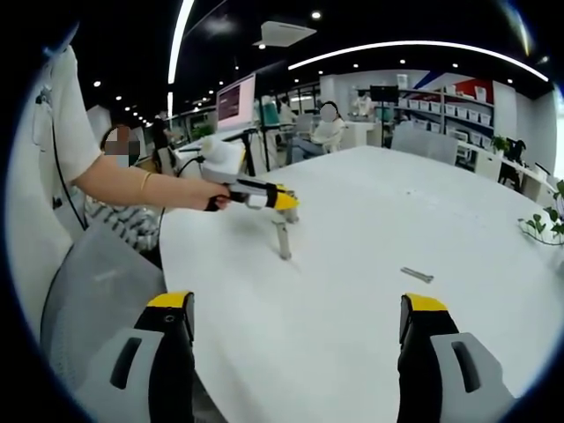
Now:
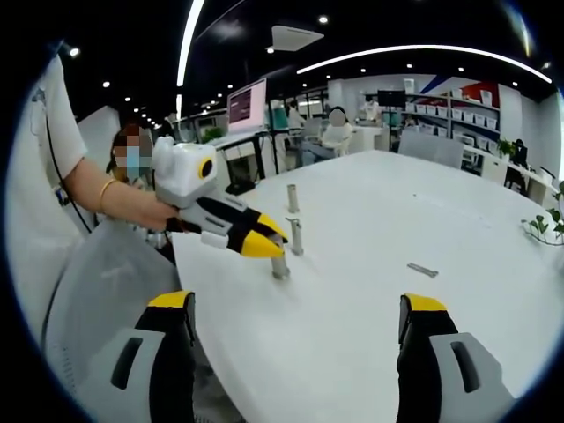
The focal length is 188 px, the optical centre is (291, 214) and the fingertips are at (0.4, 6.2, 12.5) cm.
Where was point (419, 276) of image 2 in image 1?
[413, 280]
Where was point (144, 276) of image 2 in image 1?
[133, 279]
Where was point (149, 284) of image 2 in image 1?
[138, 288]
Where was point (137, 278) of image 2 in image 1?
[128, 281]
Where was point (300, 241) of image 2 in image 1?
[287, 245]
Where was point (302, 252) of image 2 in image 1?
[290, 256]
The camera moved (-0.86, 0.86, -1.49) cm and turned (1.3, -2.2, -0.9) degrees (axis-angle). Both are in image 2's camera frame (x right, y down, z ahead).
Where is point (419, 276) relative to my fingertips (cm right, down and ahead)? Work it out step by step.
Same point in image 1: (413, 280)
Lens distortion: noticeable, but triangulation still works here
Without the rotation = (413, 280) rotated by (-1.3, 2.2, 0.9) degrees = (424, 289)
Parallax in y = 289 - 276 = 13 px
Pixels from centre = 289 - 214 = 75 px
Depth = (focal length * move down - pixels from centre * move ahead) / parallax = (188 * 0.86 - 75 * (-1.49)) / 13 = (161.68 - (-111.75)) / 13 = 273.43 / 13 = 21.0 cm
Right of the camera ~ 18.2 cm
Down from the camera ~ 8.8 cm
From the fingertips = (right, down, depth) - fingertips = (18.2, 8.8, 21.0) - (0.4, 6.2, 12.5) = (17.8, 2.6, 8.5) cm
Would the fingertips close on that exact spot? no
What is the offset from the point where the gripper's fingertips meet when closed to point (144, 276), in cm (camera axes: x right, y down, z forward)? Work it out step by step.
Same point in image 1: (133, 279)
Lens distortion: too large to triangulate
Depth by eye ~ 21.8 cm
Right of the camera ~ -23.5 cm
Down from the camera ~ 9.8 cm
From the fingertips = (right, down, depth) - fingertips = (-23.5, 9.8, 21.8) - (0.4, 6.2, 12.5) = (-23.9, 3.6, 9.3) cm
Would the fingertips close on that exact spot? no
